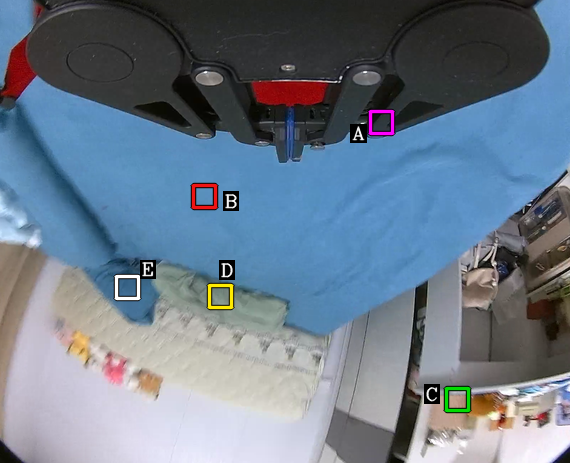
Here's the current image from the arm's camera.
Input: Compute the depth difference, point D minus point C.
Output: ~50.0 centimeters
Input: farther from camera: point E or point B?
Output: point E
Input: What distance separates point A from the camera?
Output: ~8.2 centimeters
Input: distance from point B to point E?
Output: ~100.1 centimeters
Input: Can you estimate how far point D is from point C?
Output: ~98.2 centimeters
